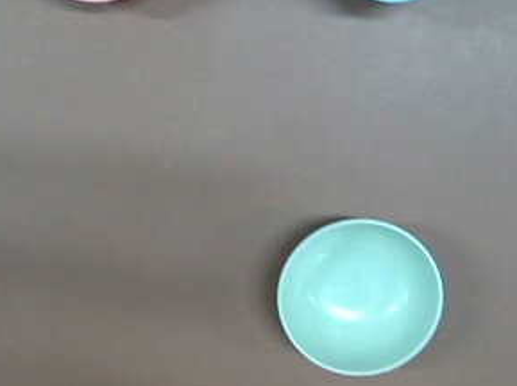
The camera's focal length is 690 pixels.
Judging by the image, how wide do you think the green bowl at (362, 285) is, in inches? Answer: 5.4 inches
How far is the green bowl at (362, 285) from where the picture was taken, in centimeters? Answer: 61.9 centimeters
